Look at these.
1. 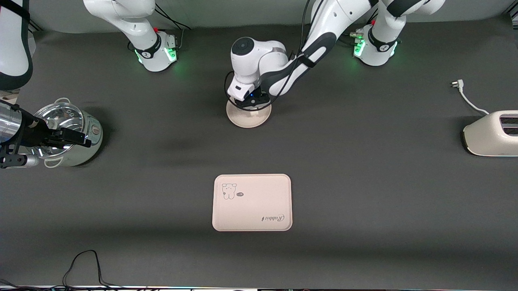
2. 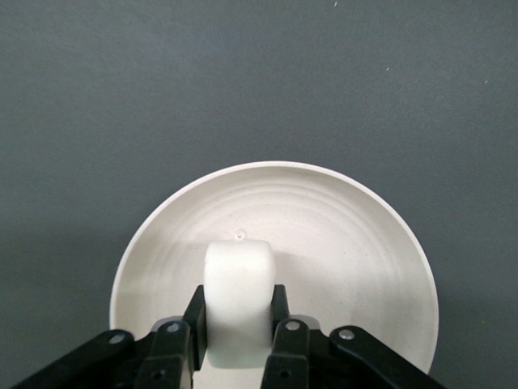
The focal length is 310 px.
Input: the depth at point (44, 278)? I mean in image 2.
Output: 21.6 cm.
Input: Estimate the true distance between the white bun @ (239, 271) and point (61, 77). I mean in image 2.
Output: 17.4 cm.
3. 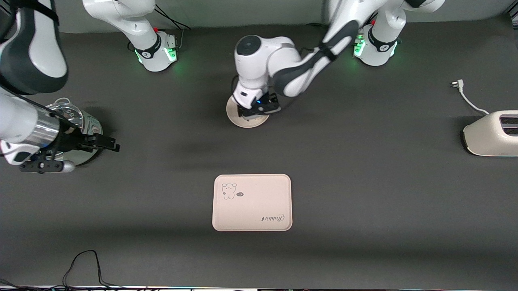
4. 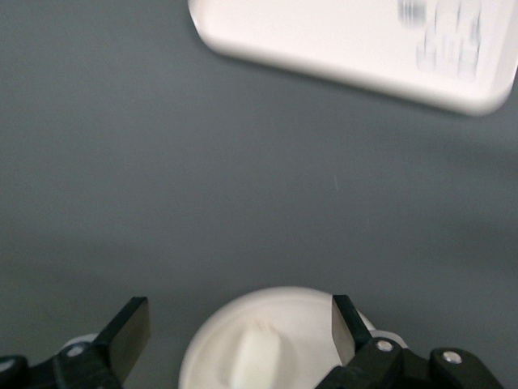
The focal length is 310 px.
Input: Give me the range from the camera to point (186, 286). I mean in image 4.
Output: 30.9 cm.
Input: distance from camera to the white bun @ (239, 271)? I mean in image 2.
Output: 14.6 cm.
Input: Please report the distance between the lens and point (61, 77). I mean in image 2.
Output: 20.2 cm.
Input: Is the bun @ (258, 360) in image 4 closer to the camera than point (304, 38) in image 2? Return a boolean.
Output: False
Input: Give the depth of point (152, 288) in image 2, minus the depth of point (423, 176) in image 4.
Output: -10.2 cm.
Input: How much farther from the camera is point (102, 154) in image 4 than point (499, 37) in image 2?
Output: 10.8 cm.
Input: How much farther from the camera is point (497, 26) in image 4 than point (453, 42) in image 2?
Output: 9.5 cm.
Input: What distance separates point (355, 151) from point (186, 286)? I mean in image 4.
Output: 21.2 cm.
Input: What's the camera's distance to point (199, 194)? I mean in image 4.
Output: 30.5 cm.
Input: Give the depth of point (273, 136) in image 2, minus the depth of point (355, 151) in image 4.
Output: -9.8 cm.
